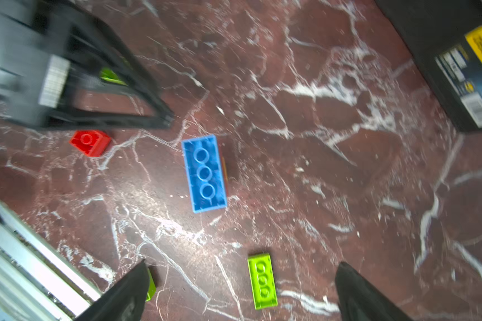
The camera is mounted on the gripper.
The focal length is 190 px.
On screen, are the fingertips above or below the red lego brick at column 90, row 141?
below
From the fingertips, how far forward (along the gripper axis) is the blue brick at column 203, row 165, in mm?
97 mm
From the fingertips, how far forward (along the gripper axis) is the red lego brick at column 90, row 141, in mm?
173 mm
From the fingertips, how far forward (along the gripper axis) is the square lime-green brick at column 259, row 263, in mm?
118 mm
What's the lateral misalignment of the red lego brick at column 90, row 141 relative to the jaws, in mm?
left: 204 mm
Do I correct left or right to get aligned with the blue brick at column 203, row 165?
left
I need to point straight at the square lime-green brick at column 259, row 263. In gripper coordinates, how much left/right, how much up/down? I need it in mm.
right: 24 mm, then down: 148 mm
